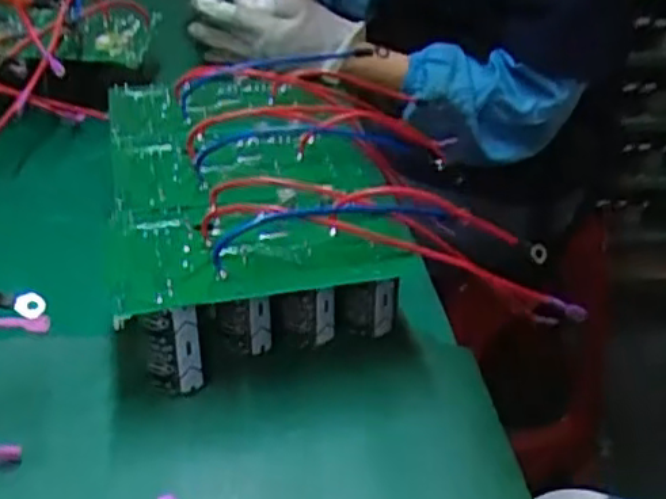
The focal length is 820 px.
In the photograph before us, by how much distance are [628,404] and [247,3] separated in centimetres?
99.2

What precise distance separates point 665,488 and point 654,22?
788 mm

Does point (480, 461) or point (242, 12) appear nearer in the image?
point (480, 461)

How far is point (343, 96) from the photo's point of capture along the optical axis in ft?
2.163

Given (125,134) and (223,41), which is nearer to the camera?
(125,134)

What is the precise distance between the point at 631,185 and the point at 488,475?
4.049ft

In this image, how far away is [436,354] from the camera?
17.94 inches

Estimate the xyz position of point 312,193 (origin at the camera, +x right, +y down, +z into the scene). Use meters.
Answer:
(-0.012, -0.033, 0.484)

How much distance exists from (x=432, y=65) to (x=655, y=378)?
860mm

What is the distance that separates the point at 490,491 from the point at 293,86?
38.4 centimetres

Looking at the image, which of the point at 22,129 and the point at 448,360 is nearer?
the point at 448,360

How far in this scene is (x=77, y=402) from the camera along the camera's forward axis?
41.8 cm

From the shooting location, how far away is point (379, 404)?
0.427 m

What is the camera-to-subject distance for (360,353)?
1.501 ft

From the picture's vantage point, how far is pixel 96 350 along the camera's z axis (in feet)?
1.481

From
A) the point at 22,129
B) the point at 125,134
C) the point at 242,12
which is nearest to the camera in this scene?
the point at 125,134

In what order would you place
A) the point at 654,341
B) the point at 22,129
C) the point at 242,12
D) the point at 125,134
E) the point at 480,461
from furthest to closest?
1. the point at 654,341
2. the point at 242,12
3. the point at 22,129
4. the point at 125,134
5. the point at 480,461

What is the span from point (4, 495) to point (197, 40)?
576 millimetres

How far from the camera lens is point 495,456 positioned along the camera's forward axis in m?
0.386

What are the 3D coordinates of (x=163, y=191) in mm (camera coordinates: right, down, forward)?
(-102, -35, 496)

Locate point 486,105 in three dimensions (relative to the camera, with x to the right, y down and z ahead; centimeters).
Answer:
(15.1, -14.3, 81.0)

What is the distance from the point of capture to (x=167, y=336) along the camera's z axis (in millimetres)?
405

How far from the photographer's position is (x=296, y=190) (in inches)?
18.92
